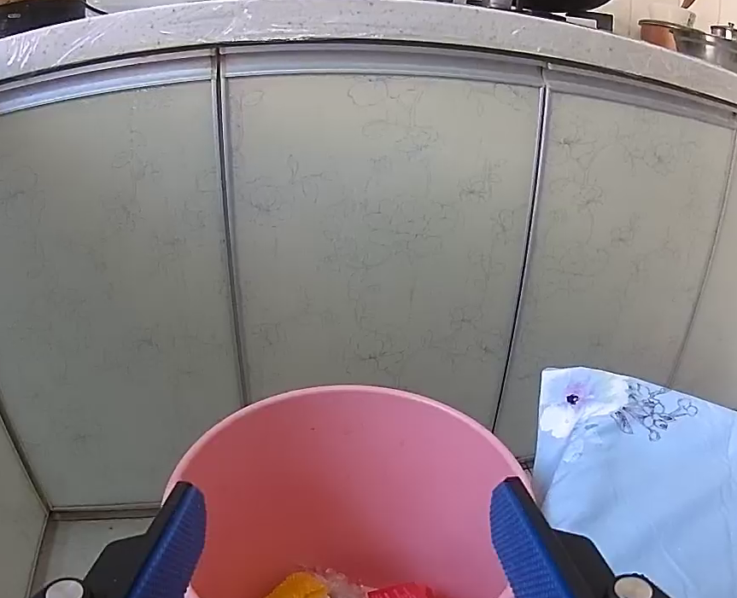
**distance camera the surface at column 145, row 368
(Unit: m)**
0.654

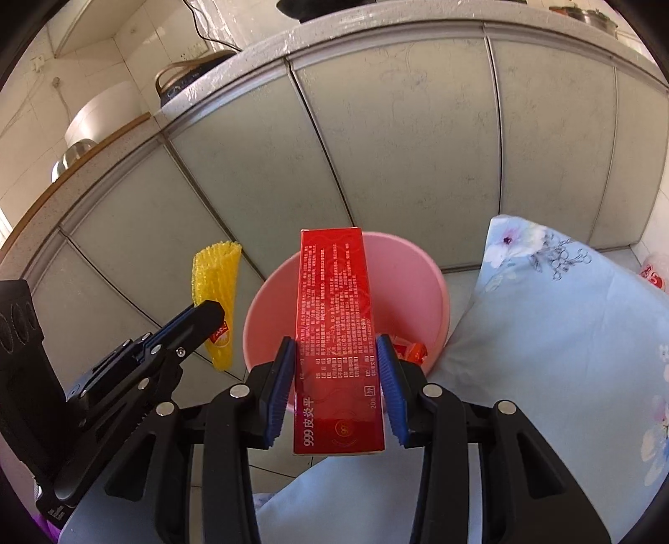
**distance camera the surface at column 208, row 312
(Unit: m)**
0.136

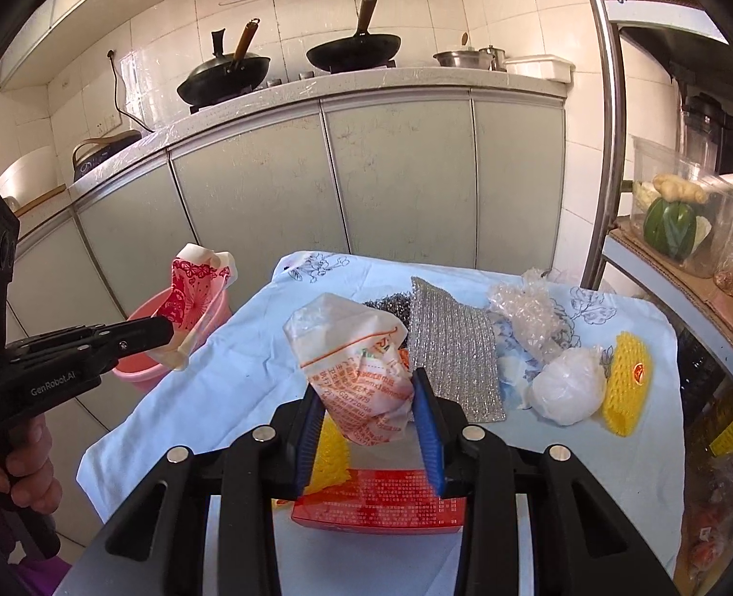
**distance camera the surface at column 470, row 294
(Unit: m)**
0.315

